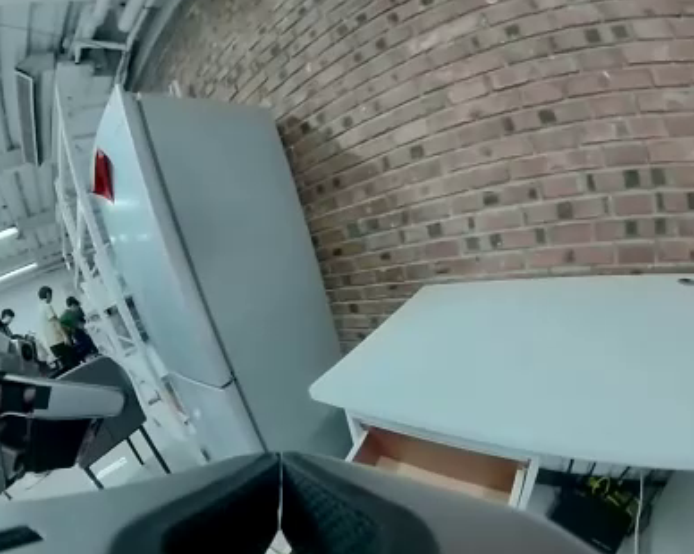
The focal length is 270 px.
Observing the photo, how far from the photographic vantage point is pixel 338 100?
2.853 ft

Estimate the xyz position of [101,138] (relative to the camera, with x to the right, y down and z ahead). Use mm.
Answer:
(-701, -459, 569)

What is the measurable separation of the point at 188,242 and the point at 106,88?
6.294 feet

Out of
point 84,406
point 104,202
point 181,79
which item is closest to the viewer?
point 84,406

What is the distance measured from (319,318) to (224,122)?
752 millimetres

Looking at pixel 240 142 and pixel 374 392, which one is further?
pixel 240 142

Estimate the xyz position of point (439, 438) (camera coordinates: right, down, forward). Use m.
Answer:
(0.130, 0.206, 0.320)

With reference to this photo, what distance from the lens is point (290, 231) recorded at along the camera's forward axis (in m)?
0.930

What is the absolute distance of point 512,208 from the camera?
0.719 m

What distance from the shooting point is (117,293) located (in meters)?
0.809

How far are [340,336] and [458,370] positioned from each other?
78.1 centimetres

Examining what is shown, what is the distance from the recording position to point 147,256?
61.2cm

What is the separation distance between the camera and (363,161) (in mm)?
897

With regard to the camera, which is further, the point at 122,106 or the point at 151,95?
the point at 151,95

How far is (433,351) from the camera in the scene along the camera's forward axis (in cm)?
49.7

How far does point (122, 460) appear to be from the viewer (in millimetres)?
1119

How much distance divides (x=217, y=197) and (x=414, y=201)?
0.585m

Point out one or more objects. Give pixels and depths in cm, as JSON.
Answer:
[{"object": "drawer", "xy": [446, 465], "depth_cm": 42.9}]
